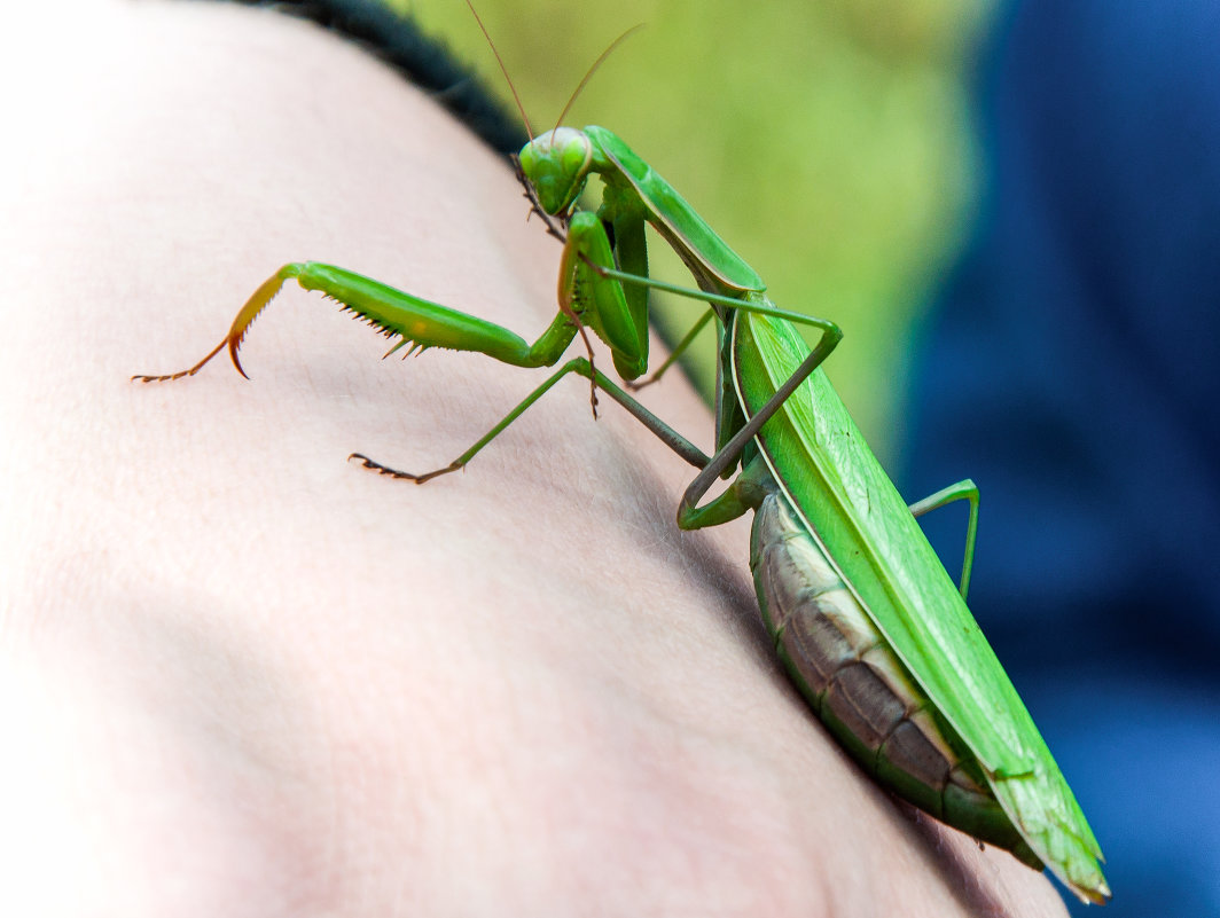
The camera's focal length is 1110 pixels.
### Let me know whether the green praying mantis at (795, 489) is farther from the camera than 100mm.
No.

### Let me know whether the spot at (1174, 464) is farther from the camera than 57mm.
Yes.

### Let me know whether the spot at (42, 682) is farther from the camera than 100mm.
No.

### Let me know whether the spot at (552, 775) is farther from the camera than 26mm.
Yes.

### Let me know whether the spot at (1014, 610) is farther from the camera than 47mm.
Yes.

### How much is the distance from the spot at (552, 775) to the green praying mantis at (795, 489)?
3.7cm.

